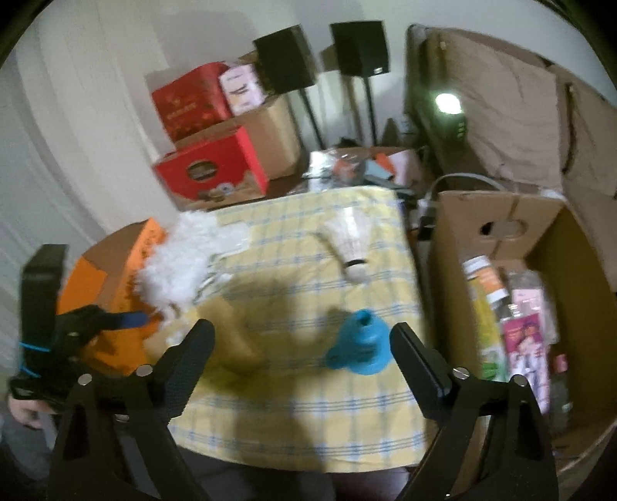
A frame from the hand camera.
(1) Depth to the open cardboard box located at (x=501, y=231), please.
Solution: Approximately 11.1 inches.
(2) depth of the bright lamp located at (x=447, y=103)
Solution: Approximately 16.4 inches.
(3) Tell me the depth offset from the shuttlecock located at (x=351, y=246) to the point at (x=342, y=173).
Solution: Approximately 16.2 inches.
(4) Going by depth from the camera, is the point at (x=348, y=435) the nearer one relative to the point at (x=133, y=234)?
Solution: Yes.
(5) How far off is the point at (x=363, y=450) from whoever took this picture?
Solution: Approximately 6.2 inches.
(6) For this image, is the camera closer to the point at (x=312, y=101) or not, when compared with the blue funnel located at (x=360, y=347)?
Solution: No.
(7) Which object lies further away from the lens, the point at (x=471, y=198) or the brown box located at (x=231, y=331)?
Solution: The point at (x=471, y=198).
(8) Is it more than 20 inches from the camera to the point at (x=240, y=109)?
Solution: Yes.
